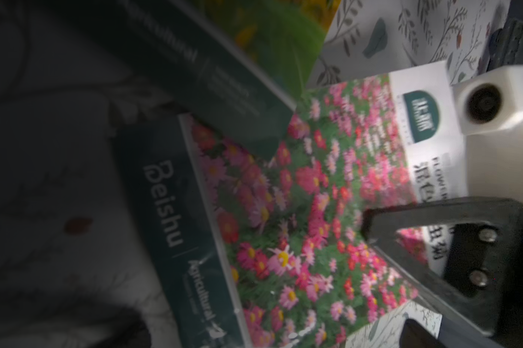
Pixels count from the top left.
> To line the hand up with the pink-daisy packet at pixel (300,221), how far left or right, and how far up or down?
1.4 cm to the right and 2.6 cm up
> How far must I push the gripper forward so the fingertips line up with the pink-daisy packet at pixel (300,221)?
3.3 cm
